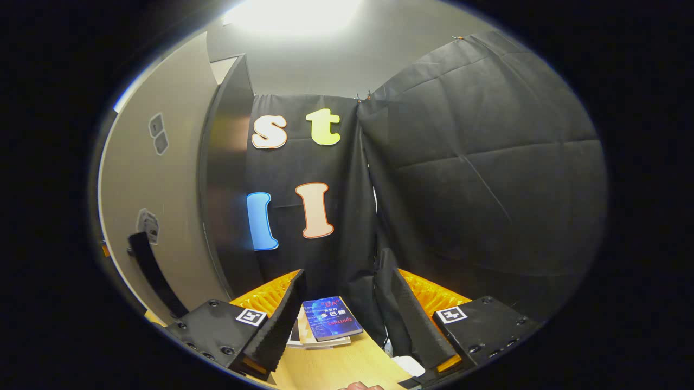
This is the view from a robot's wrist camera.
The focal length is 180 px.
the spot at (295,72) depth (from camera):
86.2 centimetres.
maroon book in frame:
False.
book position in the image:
(332,318)
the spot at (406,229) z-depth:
68.5 centimetres.
